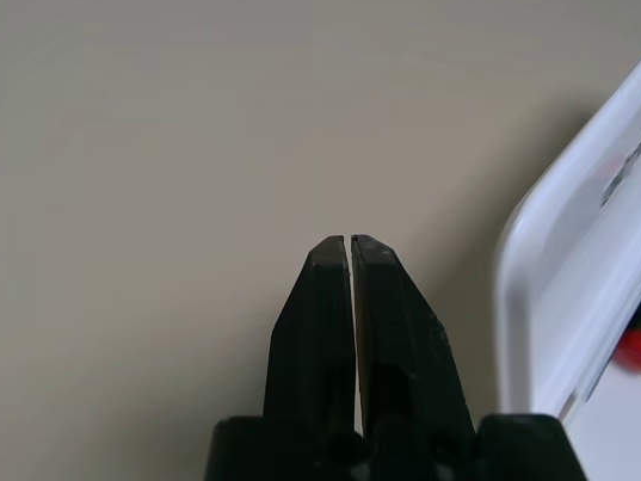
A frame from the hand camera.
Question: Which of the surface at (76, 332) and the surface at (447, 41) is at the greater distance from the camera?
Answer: The surface at (447, 41).

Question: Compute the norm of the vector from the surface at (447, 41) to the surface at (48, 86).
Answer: 23.6 cm.

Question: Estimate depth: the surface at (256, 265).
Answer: 18.9 cm.

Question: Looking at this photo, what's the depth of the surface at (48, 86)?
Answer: 24.9 cm.

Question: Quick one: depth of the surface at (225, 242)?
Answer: 19.5 cm.

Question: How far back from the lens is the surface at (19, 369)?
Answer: 15.8 cm.

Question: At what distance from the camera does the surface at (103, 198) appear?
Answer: 20.5 cm.

